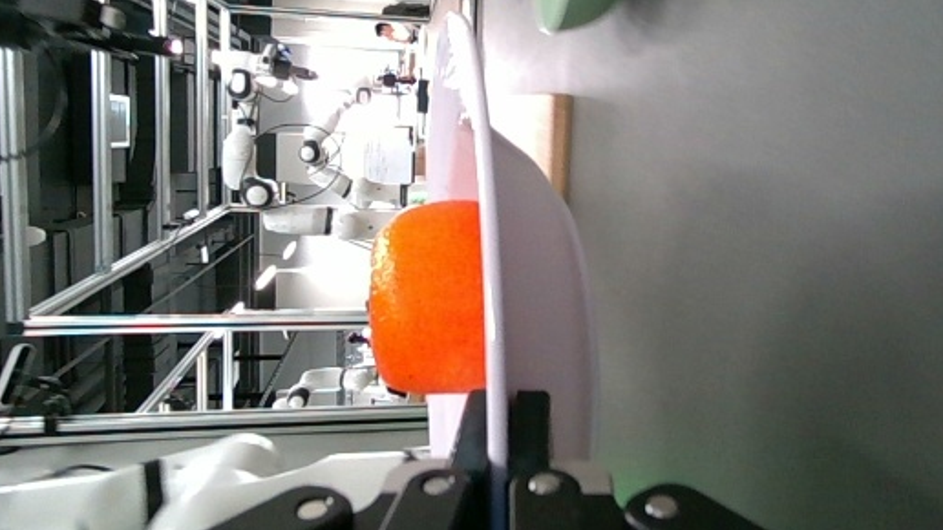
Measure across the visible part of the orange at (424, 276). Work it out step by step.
Physical span ≈ 5.9 cm
Edge pixels: (422, 206), (429, 392)
Span in the image = sqrt((429 - 422)^2 + (392 - 206)^2) = 186 px
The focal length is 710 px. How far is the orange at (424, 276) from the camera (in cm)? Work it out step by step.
Depth = focal length * physical span / span in the image = 710 * 5.9 / 186 = 22.5 cm
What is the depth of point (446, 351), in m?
0.212
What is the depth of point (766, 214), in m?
0.311
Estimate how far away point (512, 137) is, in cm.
91.3
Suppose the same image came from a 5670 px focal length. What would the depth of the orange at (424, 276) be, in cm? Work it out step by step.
Depth = focal length * physical span / span in the image = 5670 * 5.9 / 186 = 179.9 cm
